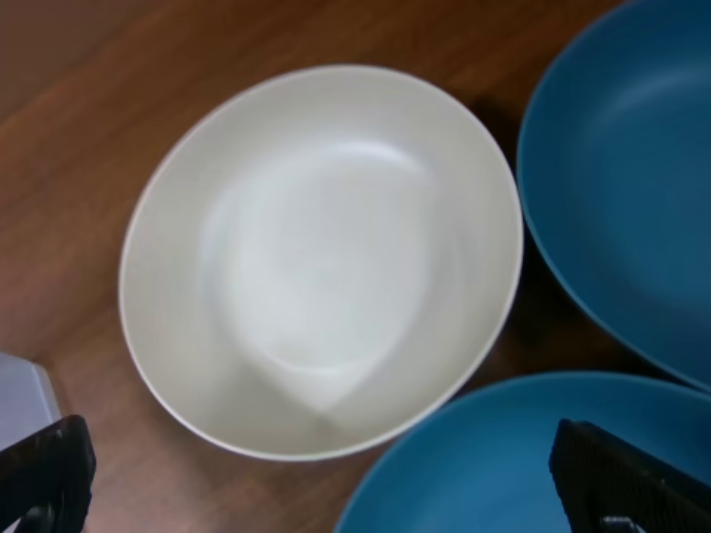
From the viewpoint of this photo, the cream bowl seen at (317, 252) is 28.0 centimetres away.
The estimated depth of the surface at (381, 276) from the camera is 26.6 centimetres.
From the viewpoint of this photo, the surface at (248, 261) is 28.8 centimetres away.
Looking through the camera, the surface at (356, 499) is about 18.3 centimetres away.
Relative to the camera, the surface at (156, 401) sits at a depth of 27.1 centimetres.
